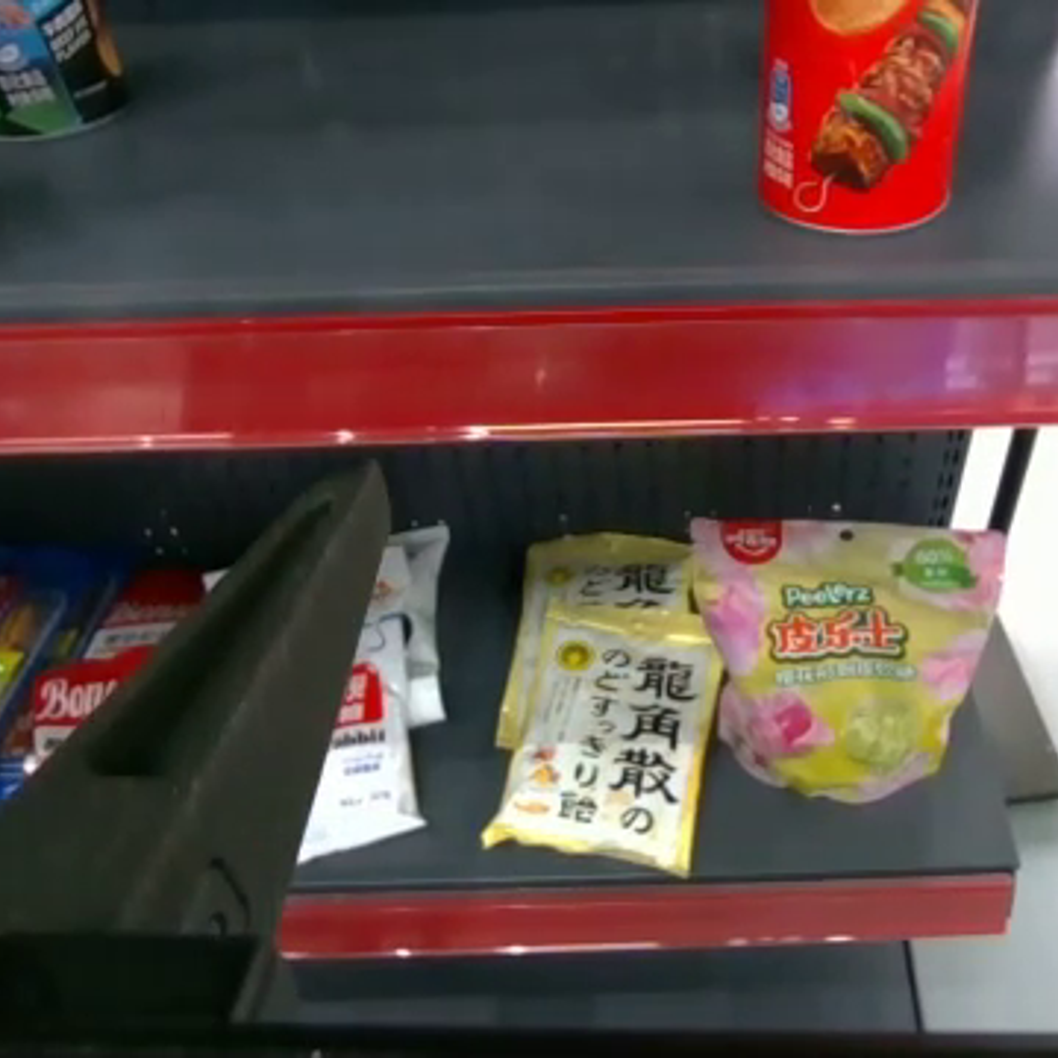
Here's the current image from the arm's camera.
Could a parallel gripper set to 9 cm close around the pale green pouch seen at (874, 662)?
no

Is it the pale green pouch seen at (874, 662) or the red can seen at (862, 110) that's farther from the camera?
the pale green pouch

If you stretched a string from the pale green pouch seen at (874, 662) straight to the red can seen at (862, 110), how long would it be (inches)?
14.3 in

